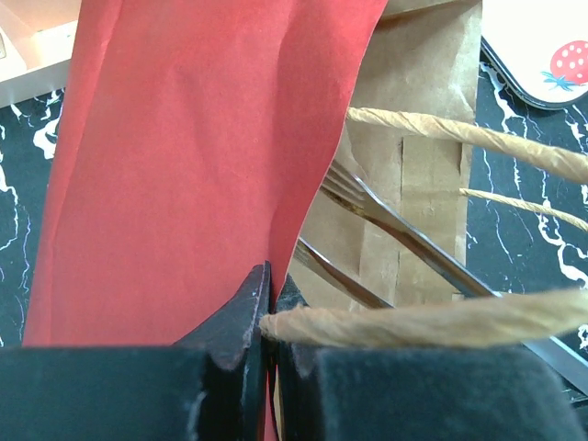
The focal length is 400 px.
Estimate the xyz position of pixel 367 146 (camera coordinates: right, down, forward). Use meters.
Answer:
(0.049, -0.050, 0.270)

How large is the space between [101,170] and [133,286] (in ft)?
0.19

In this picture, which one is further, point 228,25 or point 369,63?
point 369,63

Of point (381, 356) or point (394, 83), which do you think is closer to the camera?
point (381, 356)

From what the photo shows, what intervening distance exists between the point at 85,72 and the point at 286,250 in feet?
0.47

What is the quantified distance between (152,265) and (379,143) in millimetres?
170

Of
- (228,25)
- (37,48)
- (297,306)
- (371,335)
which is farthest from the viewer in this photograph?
(37,48)

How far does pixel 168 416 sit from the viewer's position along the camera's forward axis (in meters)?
0.04

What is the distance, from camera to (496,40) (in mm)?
393

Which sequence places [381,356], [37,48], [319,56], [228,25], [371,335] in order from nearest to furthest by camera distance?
[381,356], [371,335], [319,56], [228,25], [37,48]

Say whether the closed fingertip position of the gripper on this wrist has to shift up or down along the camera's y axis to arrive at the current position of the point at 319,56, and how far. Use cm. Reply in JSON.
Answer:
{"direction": "up", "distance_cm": 8.2}

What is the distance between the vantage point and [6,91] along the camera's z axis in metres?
0.35

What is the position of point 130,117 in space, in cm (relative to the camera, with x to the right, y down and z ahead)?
(-7.5, -4.8, 18.0)

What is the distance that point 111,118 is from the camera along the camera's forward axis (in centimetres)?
18.4

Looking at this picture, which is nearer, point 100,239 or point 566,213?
point 100,239

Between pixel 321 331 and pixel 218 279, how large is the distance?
9.1 cm

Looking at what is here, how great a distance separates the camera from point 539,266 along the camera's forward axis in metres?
0.39

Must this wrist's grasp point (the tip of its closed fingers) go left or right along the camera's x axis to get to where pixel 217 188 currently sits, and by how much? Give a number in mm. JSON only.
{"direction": "left", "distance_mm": 24}

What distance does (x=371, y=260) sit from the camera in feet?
0.96

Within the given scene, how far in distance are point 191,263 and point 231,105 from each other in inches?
2.69

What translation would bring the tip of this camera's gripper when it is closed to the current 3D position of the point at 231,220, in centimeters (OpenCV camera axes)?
(-1.7, -2.0, 1.1)

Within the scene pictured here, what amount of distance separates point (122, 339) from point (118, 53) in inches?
5.34

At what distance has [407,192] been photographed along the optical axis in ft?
0.88

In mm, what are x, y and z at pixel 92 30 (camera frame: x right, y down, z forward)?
(-102, -96, 197)

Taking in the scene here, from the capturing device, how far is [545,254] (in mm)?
390

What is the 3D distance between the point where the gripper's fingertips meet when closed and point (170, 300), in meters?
0.05

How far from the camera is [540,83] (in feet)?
1.30
